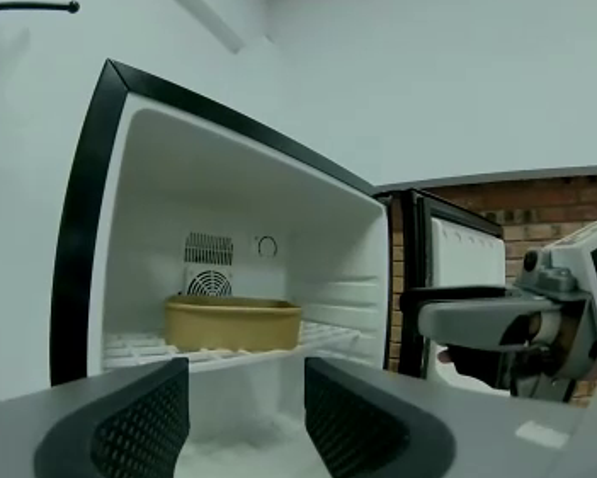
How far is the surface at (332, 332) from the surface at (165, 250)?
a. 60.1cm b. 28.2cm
b

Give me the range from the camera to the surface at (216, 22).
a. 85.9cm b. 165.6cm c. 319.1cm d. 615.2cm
a

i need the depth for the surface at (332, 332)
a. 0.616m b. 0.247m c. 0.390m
c

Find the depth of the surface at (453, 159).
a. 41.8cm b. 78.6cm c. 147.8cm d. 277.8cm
b

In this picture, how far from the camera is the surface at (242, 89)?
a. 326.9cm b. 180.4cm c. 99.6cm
c

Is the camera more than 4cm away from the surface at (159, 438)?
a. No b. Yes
b

